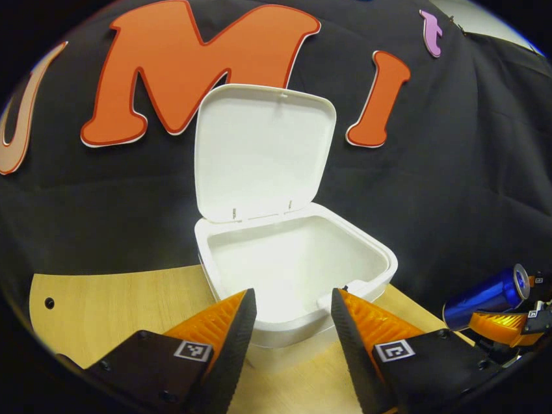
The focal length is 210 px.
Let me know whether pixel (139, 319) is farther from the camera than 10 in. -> Yes.
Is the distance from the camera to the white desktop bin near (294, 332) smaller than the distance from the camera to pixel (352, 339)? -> No.
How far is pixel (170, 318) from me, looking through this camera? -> Close to 34.4 cm.
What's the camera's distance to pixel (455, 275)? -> I'd say 41.8 cm.
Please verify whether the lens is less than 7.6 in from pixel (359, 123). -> No.
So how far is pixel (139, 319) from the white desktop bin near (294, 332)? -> Estimated: 39.5 cm.
